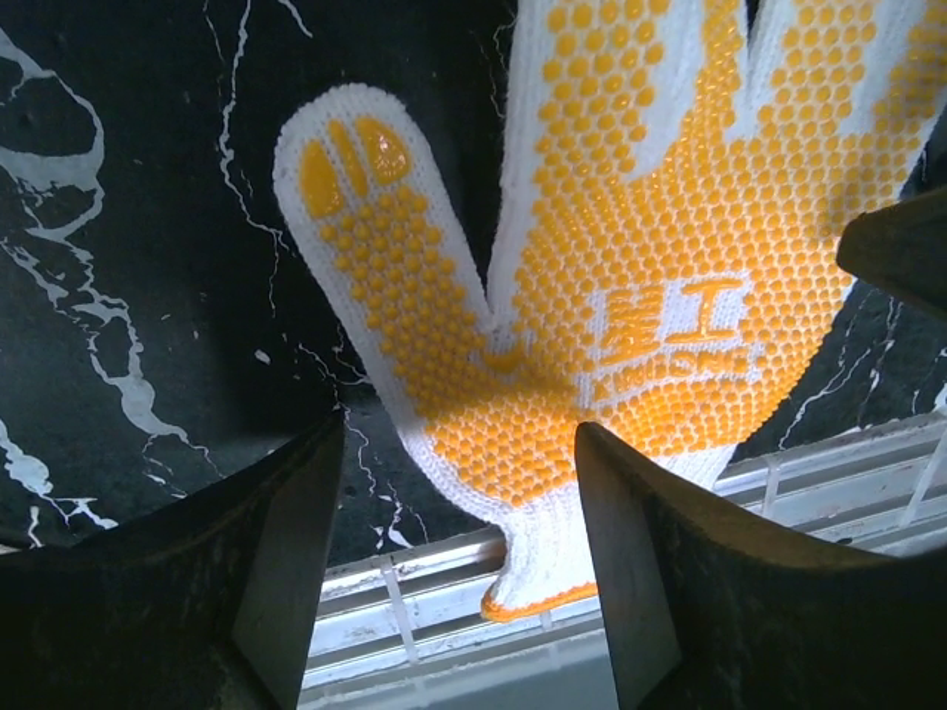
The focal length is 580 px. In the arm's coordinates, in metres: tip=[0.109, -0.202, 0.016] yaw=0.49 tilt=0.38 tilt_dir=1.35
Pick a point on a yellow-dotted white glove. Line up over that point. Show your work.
Yellow-dotted white glove: at (688, 166)
Going straight down, the gripper lands at: (459, 432)
Error right in the image ~ 0.052 m
Error up in the image ~ 0.064 m
Image right, in the arm's axes = (cos(yaw), sin(yaw)) = (cos(0.49), sin(0.49)) = (0.882, 0.471)
Image up, in the arm's axes = (-sin(yaw), cos(yaw)) = (-0.471, 0.882)
Move = error right * image right + error up * image up = 0.052 * (0.882, 0.471) + 0.064 * (-0.471, 0.882) = (0.016, 0.081) m
New position = tip + move = (0.109, -0.202) + (0.016, 0.081) = (0.125, -0.121) m
Length of the move = sqrt(0.016**2 + 0.081**2) = 0.083 m
Lined up before the move (within 0.02 m)? 0.083 >= 0.02, so no
